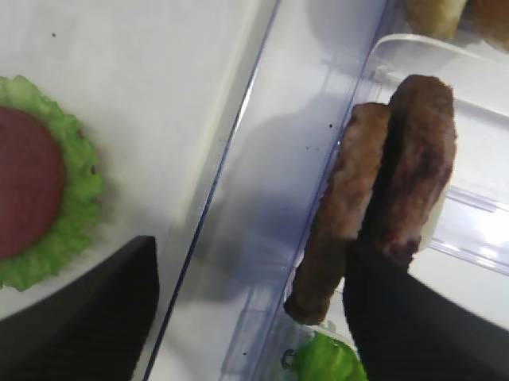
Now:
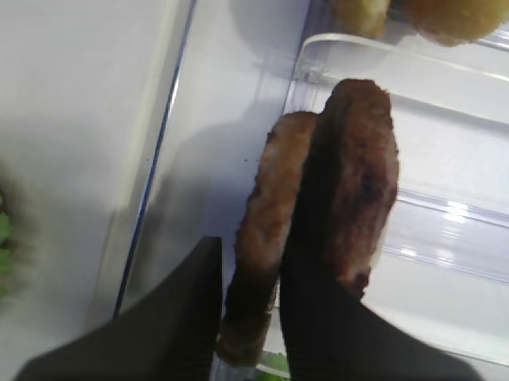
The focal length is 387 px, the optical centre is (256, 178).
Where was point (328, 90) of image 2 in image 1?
[391, 88]
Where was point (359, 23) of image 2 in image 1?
[433, 26]
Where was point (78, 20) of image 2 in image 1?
[173, 10]
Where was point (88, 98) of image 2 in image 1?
[174, 79]
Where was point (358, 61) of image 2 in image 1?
[422, 64]
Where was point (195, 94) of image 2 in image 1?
[267, 83]
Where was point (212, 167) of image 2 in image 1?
[276, 150]
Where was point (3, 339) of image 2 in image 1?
hidden
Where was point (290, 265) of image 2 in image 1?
on the gripper
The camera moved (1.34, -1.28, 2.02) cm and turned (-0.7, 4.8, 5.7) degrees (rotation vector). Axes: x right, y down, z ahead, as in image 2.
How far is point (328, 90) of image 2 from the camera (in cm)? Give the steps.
Same point in image 1: (391, 88)
Lens distortion: small
With the camera's turn undone = (391, 88) rotated by (0.7, -4.8, -5.7) degrees = (346, 74)
Parallax in x = 346 − 328 = 18 px
Pixels from centre = 346 − 256 = 90 px
Depth = (focal length × move right − pixels from centre × move ahead) / parallax = (387 × 1.34 − 90 × 2.02) / 18 = (518.58 − 181.8) / 18 = 336.78 / 18 = 18.7 cm
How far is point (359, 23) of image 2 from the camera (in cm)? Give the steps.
Same point in image 1: (433, 26)
Lens distortion: small
With the camera's turn undone = (433, 26) rotated by (0.7, -4.8, -5.7) degrees = (380, 11)
Parallax in x = 380 − 359 = 21 px
Pixels from centre = 380 − 256 = 124 px
Depth = (focal length × move right − pixels from centre × move ahead) / parallax = (387 × 1.34 − 124 × 2.02) / 21 = (518.58 − 250.48) / 21 = 268.1 / 21 = 12.8 cm
